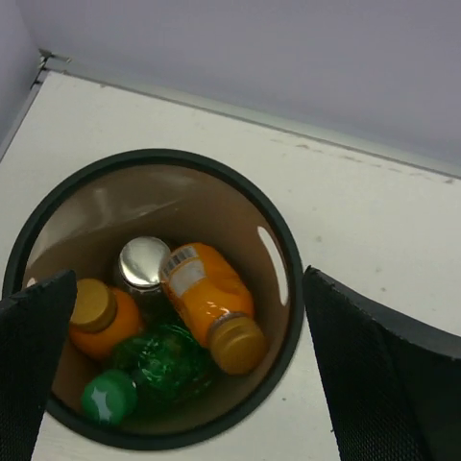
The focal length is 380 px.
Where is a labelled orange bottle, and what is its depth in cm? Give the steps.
Location: (209, 295)
Edge pixels: (187, 327), (246, 288)
Size in the image = √((246 − 187)² + (327 − 288)²) = 71 px
True size ≈ 5.8 cm
Distance = focal length × true size / size in the image = 380 × 5.8 / 71 = 31.0 cm
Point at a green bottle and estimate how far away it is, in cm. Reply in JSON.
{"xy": [159, 369], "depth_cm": 26.8}
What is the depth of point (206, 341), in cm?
28.8
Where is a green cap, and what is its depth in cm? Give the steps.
Location: (109, 399)
Edge pixels: (93, 380), (127, 414)
Size in the image = √((127 − 93)² + (414 − 380)²) = 48 px
True size ≈ 2.9 cm
Distance = focal length × true size / size in the image = 380 × 2.9 / 48 = 23.0 cm
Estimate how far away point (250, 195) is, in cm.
26.6
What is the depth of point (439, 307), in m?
0.500
